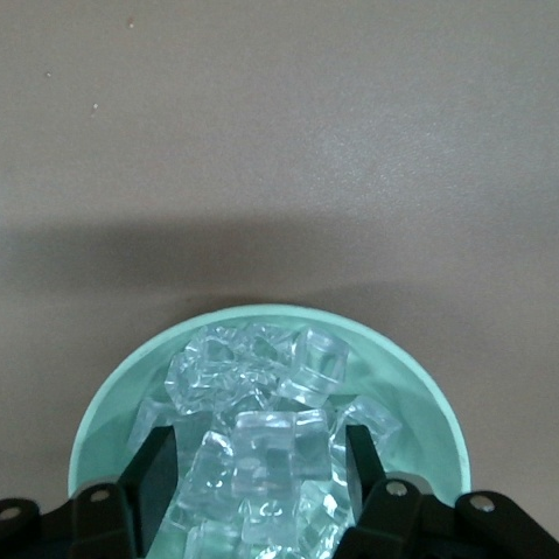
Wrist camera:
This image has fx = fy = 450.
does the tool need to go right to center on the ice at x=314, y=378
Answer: Yes.
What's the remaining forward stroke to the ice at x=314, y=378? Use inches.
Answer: That'd be 0.7in.
